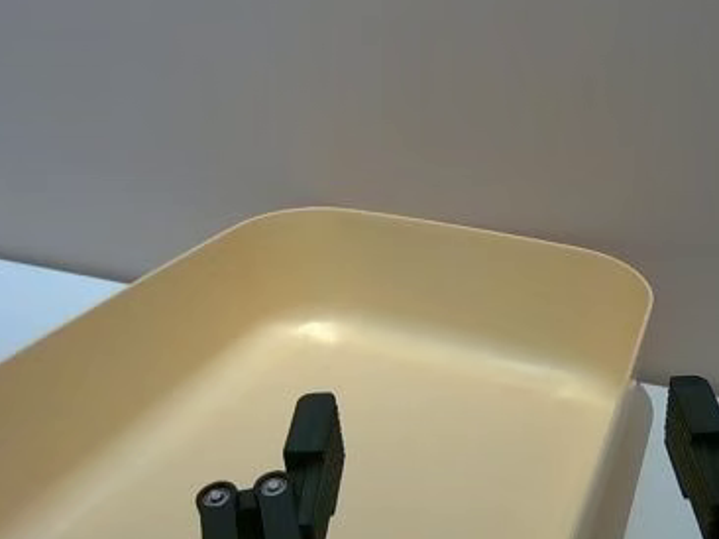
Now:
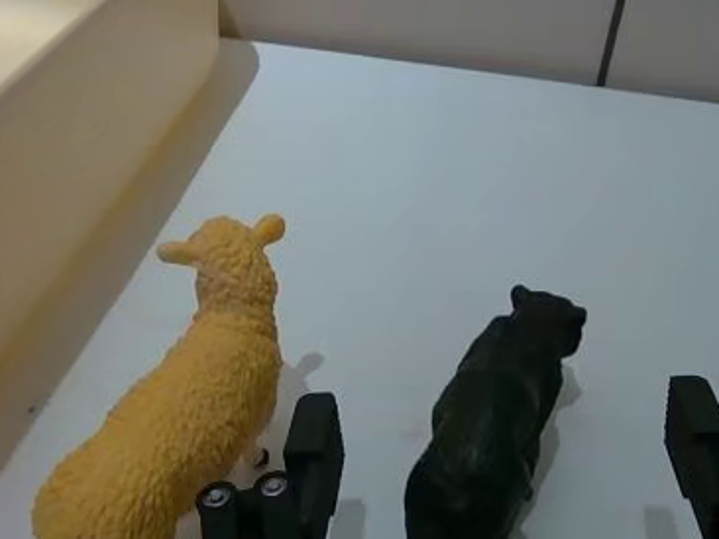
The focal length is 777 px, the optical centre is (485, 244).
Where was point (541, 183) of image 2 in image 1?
out of view
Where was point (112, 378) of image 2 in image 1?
out of view
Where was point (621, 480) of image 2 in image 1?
out of view
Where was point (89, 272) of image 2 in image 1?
out of view
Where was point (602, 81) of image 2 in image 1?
out of view
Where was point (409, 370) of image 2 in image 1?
out of view
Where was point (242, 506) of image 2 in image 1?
on the gripper
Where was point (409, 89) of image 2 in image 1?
out of view
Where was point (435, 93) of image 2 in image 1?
out of view
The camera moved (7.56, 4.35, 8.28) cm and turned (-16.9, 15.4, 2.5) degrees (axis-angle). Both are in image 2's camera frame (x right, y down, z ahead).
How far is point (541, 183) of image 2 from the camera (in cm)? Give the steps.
Match in image 1: out of view, so can't triangulate
Estimated depth: about 32.5 cm
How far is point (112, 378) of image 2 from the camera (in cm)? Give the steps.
Match in image 1: out of view, so can't triangulate
Estimated depth: about 23.4 cm
